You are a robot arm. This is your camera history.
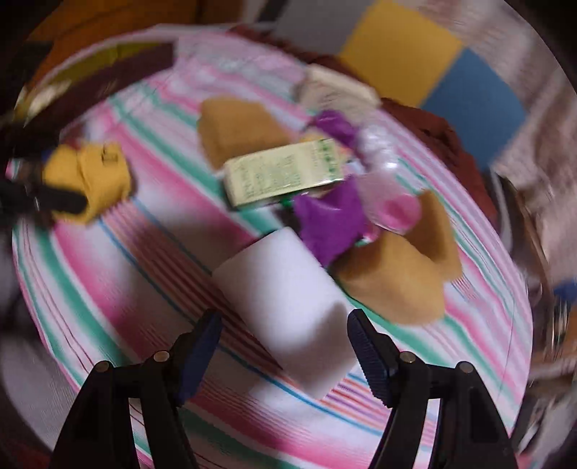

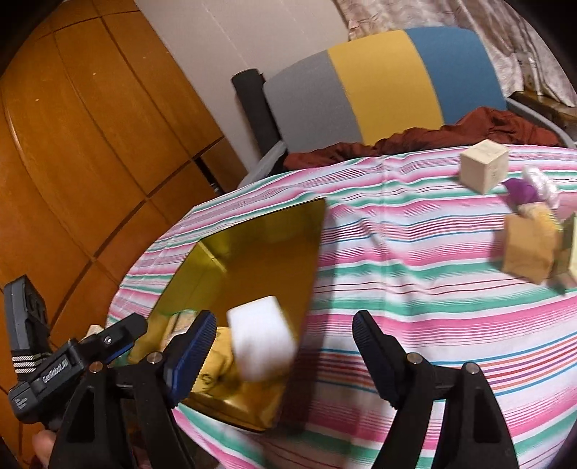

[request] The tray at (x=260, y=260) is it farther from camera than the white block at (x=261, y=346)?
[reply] Yes.
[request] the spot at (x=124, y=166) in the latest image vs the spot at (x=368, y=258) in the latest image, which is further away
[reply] The spot at (x=124, y=166) in the latest image.
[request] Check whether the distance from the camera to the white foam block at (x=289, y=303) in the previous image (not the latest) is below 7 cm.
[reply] No.
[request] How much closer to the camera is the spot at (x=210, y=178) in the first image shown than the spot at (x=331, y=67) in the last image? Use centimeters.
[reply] 53.3 cm.
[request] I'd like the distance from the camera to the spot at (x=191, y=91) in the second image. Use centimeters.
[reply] 109.4 cm.
